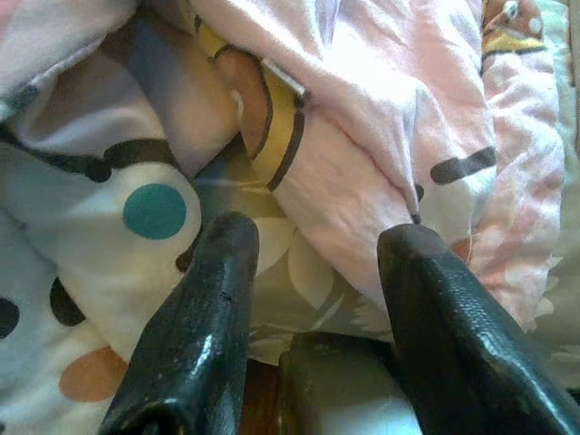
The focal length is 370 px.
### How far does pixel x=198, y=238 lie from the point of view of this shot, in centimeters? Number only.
17.8

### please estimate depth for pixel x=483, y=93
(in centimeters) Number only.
20.0

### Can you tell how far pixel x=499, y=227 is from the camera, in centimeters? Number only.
18.8

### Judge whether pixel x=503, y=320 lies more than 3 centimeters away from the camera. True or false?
true

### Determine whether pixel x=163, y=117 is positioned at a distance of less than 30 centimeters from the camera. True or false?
true

